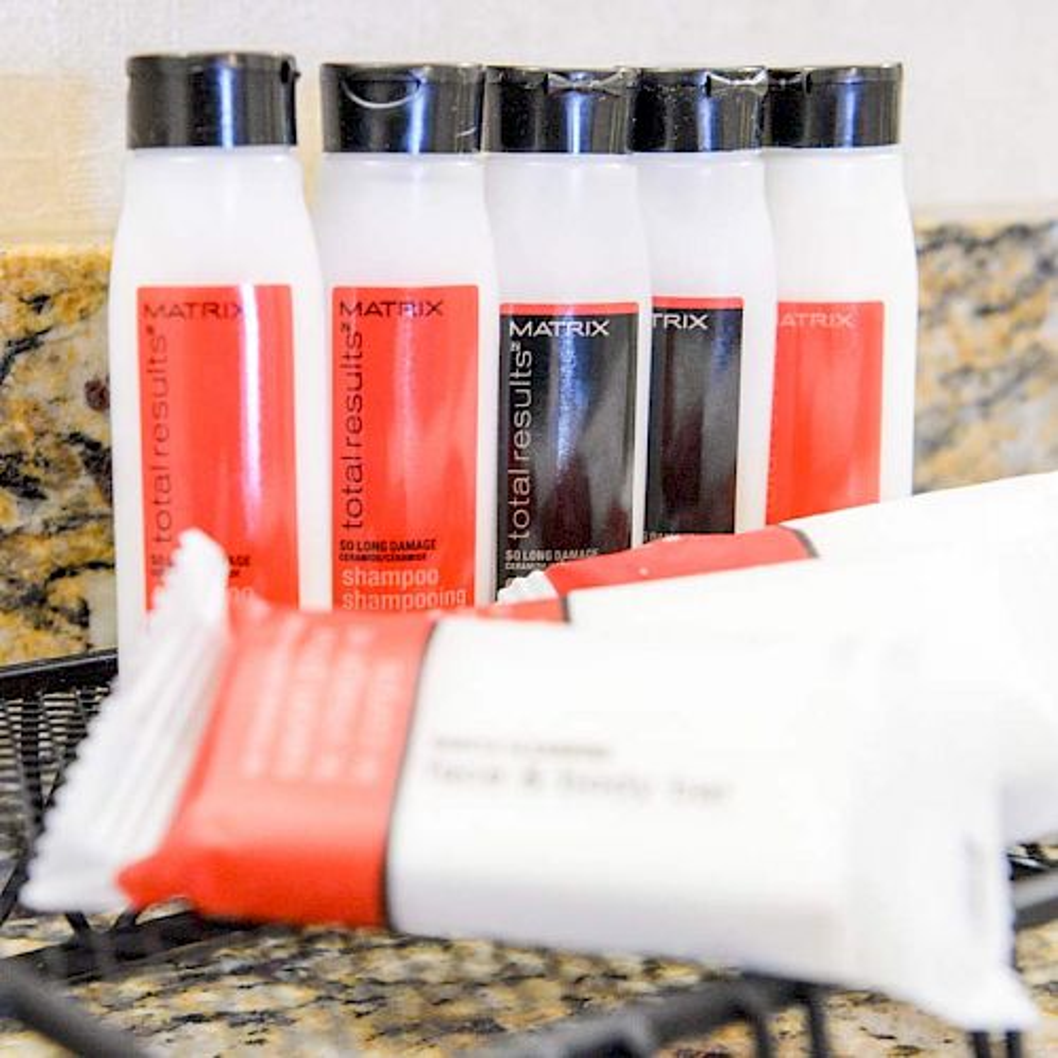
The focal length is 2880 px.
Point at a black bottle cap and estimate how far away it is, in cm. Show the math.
Position in the image: (212, 100)
Edges: (130, 102), (293, 98)
Size in pixels = √((293 - 130)² + (102 - 98)²) = 163 px
Actual size ≈ 2.5 cm
Distance = focal length · actual size / size in pixels = 2880 · 2.5 / 163 = 44.2 cm
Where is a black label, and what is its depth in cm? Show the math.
Position in the image: (563, 434)
Edges: (555, 561), (574, 307)
Size in pixels = √((574 - 555)² + (561 - 307)²) = 255 px
Actual size ≈ 4.3 cm
Distance = focal length · actual size / size in pixels = 2880 · 4.3 / 255 = 48.6 cm
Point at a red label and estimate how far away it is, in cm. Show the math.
Position in the image: (405, 447)
Edges: (400, 608), (409, 290)
Size in pixels = √((409 - 400)² + (608 - 290)²) = 318 px
Actual size ≈ 5.2 cm
Distance = focal length · actual size / size in pixels = 2880 · 5.2 / 318 = 47.1 cm
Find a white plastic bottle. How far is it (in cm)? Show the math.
Position in the image: (216, 333)
Edges: (212, 58), (233, 591)
Size in pixels = √((233 - 212)² + (591 - 58)²) = 533 px
Actual size ≈ 8.3 cm
Distance = focal length · actual size / size in pixels = 2880 · 8.3 / 533 = 44.8 cm
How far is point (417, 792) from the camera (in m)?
0.377
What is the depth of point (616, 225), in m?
0.484
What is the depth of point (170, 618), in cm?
39.5
